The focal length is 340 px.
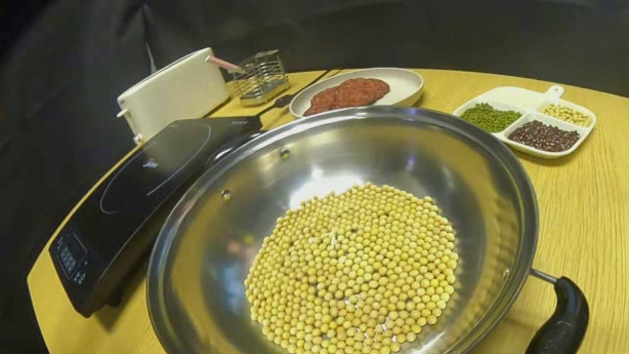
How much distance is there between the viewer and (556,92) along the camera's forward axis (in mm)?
376

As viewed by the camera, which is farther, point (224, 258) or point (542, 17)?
point (542, 17)

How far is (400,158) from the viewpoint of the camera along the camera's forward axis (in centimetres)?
27.8

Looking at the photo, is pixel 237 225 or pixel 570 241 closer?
pixel 570 241

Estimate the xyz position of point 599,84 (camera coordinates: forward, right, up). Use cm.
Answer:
(40.4, 46.6, 22.7)

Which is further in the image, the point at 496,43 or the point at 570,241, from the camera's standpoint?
the point at 496,43

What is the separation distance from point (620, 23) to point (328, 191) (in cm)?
55.7

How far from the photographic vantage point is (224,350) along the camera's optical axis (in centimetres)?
18.0

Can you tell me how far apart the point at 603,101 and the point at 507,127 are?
10.12 inches

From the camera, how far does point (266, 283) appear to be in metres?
0.24

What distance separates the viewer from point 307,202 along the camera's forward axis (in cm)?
29.9

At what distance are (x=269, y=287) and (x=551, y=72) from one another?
1.934 feet

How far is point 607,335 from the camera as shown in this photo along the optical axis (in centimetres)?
12.0

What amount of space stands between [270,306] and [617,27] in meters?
0.65

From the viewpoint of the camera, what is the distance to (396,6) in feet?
1.88

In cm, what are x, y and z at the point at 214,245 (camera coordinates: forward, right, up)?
(26.9, -8.8, -6.0)

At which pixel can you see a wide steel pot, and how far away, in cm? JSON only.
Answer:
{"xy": [233, 217], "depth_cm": 29.0}

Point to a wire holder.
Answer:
(261,76)

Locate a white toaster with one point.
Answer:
[171, 88]

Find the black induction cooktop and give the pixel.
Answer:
(130, 186)

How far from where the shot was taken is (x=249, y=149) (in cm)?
30.8
